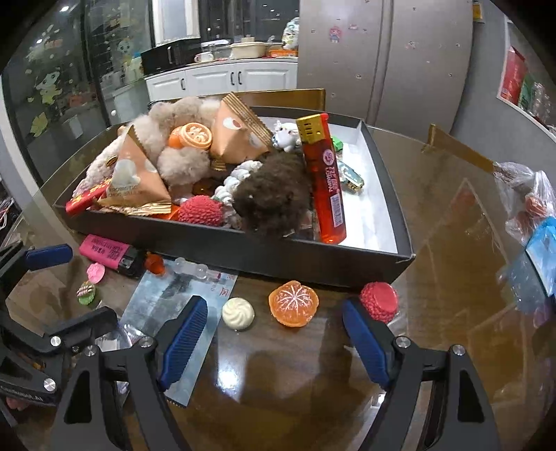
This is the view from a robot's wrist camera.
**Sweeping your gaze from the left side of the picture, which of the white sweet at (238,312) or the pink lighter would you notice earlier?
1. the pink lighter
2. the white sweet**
1. the pink lighter

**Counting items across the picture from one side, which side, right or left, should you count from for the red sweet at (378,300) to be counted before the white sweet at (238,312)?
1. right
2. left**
1. right

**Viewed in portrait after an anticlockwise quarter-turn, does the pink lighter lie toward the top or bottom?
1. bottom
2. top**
1. bottom

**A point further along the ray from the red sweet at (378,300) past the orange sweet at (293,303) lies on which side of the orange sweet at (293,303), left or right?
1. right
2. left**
2. left

